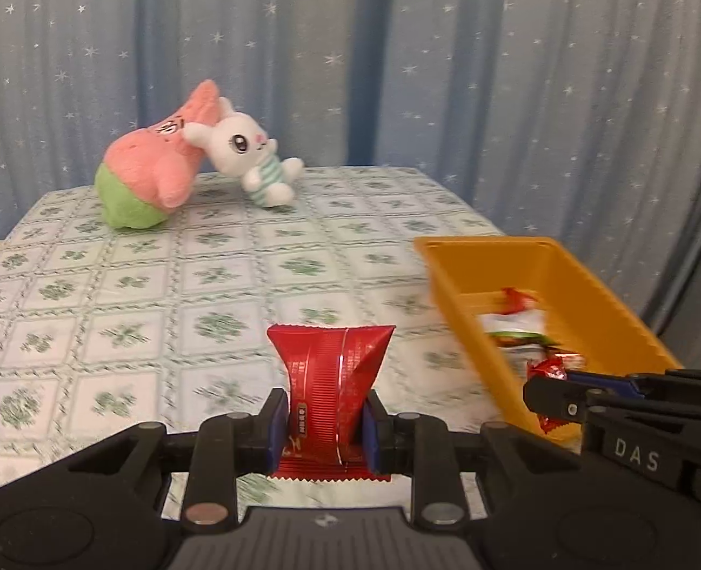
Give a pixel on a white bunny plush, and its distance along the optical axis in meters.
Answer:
(249, 158), 0.548 meters

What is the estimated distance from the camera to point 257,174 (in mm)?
565

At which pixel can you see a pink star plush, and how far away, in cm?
(147,174), 46.3 cm

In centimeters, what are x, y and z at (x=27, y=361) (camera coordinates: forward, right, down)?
(29.8, -31.5, 7.2)

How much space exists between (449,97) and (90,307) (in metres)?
0.804

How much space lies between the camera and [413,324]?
416 millimetres

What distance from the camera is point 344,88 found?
722mm

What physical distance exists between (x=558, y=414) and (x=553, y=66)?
35.52 inches

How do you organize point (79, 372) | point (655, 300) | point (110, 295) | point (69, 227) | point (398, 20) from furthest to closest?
point (655, 300)
point (398, 20)
point (69, 227)
point (110, 295)
point (79, 372)

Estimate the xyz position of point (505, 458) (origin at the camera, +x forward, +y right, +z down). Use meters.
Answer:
(0.078, 0.034, 0.037)

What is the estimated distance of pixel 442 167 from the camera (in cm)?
93.5

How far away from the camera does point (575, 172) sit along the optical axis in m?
0.860

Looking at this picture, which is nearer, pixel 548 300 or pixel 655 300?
pixel 548 300

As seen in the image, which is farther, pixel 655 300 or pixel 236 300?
pixel 655 300

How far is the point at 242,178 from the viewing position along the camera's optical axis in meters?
0.563

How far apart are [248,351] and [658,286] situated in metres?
1.300

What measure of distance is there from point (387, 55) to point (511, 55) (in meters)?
0.287

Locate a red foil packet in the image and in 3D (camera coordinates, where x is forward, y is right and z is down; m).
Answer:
[331, 374], at (0.136, -0.007, 0.031)

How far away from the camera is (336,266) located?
48.5cm

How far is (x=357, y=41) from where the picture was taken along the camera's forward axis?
0.753 meters
